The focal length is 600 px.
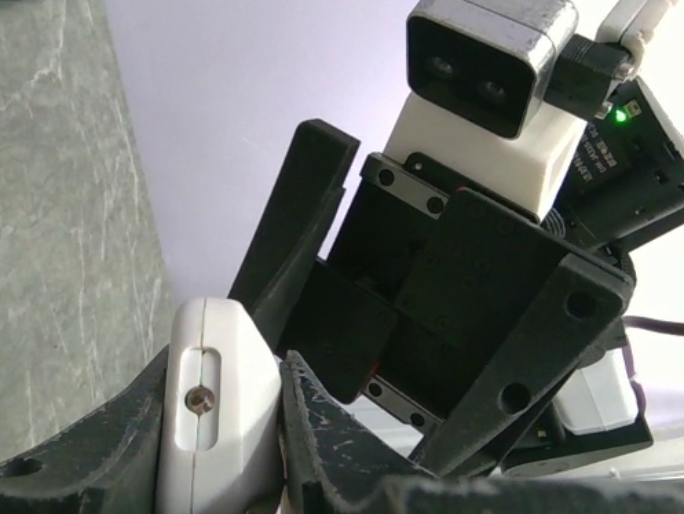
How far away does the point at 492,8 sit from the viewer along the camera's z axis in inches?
6.75

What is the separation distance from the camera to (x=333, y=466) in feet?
0.27

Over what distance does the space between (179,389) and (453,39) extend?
12.7 centimetres

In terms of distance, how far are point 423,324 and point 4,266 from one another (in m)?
0.33

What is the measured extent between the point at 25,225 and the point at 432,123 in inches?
14.23

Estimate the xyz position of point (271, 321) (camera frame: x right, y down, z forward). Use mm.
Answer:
(-25, 22, 204)

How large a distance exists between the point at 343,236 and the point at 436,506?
0.627ft

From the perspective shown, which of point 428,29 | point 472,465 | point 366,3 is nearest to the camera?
point 428,29

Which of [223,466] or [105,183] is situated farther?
[105,183]

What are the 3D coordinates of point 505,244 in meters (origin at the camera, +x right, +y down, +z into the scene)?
(0.051, -0.004, 0.197)

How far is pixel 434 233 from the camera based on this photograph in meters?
0.21

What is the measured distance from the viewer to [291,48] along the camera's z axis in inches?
29.83

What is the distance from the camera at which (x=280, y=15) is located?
751mm

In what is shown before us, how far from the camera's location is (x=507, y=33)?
168mm

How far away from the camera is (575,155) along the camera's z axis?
0.802ft

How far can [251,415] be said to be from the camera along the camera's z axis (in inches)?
3.85

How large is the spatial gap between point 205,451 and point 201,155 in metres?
0.72

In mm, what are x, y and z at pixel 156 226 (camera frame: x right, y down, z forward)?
(-254, -41, 788)

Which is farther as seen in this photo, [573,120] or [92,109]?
[92,109]

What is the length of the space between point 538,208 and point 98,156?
0.53 metres

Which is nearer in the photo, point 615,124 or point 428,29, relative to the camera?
point 428,29

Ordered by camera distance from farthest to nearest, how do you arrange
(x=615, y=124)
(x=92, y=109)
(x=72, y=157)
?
(x=92, y=109) > (x=72, y=157) > (x=615, y=124)

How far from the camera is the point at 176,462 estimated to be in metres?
0.09
